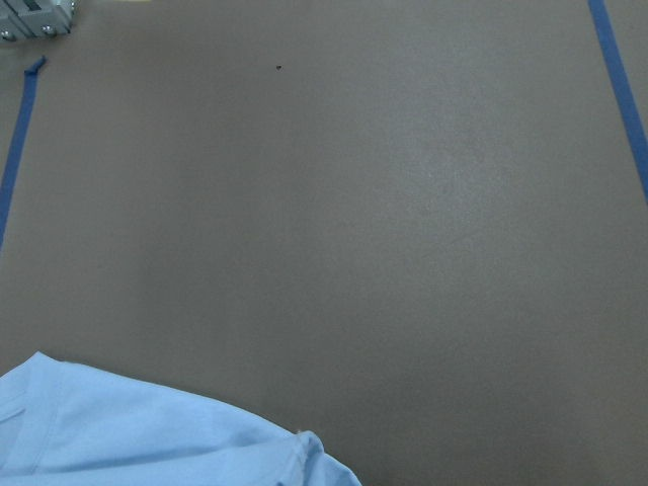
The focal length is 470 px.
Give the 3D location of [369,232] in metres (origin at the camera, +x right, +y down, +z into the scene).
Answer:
(0.026, -0.005, 0.275)

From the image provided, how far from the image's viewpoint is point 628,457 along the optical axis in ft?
0.72

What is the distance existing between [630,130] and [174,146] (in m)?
0.28

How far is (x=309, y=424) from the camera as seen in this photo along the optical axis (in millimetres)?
242

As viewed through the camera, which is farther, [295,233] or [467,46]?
[467,46]

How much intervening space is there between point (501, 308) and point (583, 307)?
42 millimetres

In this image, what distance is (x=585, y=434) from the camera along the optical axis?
0.23m

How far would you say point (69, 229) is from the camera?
0.30m

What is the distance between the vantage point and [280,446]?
0.781 feet

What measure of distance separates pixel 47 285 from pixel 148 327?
7.4 centimetres

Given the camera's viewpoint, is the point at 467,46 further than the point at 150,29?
No

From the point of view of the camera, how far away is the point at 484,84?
11.87 inches

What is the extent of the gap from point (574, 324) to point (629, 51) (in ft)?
0.61

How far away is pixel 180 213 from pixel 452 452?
0.673 feet

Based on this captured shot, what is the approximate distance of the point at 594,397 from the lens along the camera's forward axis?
0.23 metres

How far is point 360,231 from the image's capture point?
0.904ft

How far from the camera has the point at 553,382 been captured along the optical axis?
9.27 inches

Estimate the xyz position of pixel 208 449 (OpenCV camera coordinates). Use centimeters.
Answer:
(-6.1, 10.7, 24.2)

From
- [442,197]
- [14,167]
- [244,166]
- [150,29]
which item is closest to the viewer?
[442,197]

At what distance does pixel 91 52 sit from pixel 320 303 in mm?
261

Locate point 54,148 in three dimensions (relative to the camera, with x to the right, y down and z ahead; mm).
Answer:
(-187, -64, 322)

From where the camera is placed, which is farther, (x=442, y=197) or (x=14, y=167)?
(x=14, y=167)

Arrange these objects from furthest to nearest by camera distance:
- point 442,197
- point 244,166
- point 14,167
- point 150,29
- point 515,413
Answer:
point 150,29 → point 14,167 → point 244,166 → point 442,197 → point 515,413
